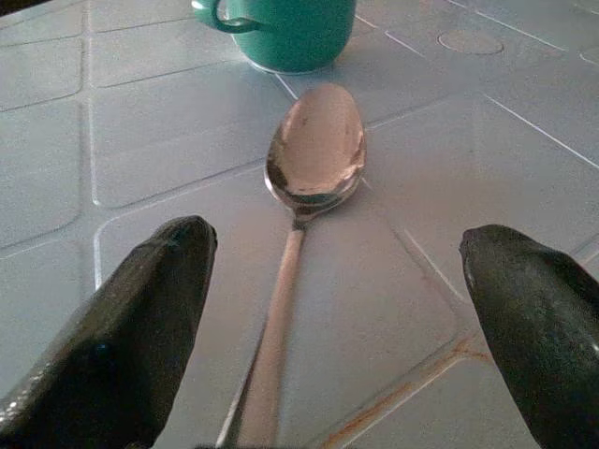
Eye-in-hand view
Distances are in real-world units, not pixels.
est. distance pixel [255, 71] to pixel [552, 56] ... 0.24 m.
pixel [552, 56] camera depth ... 0.30 m.
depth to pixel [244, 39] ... 0.22 m.
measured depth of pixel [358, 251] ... 0.14 m.
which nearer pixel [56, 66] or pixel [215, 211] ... Pixel [215, 211].
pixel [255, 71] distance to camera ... 0.25 m.
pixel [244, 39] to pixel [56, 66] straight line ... 0.13 m.
